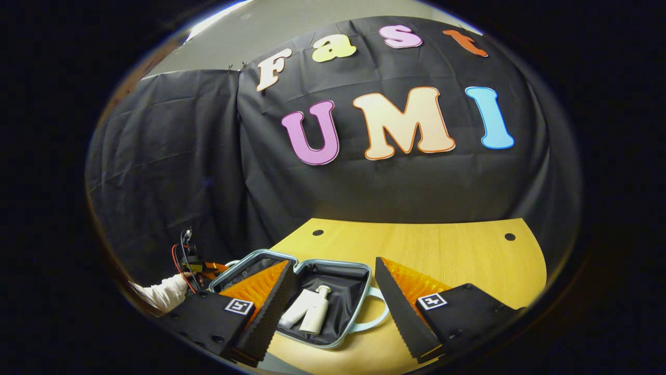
- foreground pick, the suitcase near column 312, row 292 vs the spot at column 265, row 155: suitcase near column 312, row 292
- z offset the spot at column 290, row 220 from the wooden table near column 443, row 250 (m): 0.563
- depth at the spot at column 292, row 235 (m): 0.827
